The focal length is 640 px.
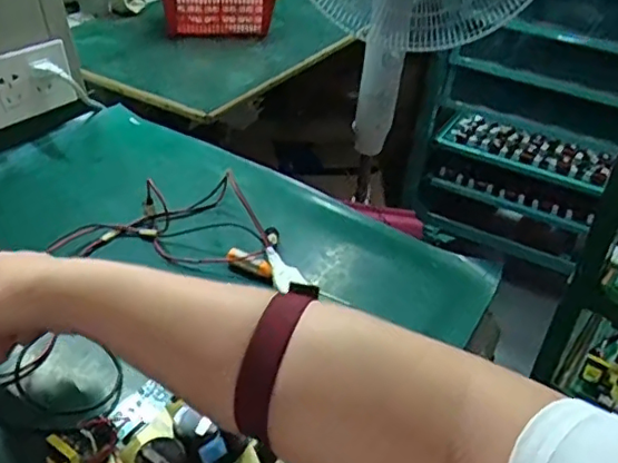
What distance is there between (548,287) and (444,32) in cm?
62.0

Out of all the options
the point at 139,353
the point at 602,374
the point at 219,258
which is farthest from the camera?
the point at 602,374

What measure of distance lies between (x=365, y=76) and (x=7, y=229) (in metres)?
0.667

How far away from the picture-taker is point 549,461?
0.261 m

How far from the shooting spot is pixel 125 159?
0.736m

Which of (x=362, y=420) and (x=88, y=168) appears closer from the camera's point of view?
(x=362, y=420)

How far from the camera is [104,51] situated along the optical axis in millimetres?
1006

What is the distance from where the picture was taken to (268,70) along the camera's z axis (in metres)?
0.991

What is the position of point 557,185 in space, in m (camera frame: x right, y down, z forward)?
(0.553, -0.104, 1.440)

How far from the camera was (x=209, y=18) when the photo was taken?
3.488 ft

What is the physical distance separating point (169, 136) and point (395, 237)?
308 millimetres

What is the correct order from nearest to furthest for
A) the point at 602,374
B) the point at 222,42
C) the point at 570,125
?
1. the point at 602,374
2. the point at 222,42
3. the point at 570,125

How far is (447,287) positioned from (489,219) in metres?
1.058

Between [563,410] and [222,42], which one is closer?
[563,410]

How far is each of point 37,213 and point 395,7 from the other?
616 mm

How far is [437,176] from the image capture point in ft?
5.375

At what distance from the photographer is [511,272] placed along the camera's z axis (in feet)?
4.962

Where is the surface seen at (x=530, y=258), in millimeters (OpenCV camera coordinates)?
(518, 63, 1520)

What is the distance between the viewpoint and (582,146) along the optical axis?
4.551ft

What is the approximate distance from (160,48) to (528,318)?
987 mm

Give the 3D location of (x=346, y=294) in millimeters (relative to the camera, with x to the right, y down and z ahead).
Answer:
(34, 57, 590)

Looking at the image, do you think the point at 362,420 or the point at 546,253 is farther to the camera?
the point at 546,253

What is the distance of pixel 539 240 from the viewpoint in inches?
59.87
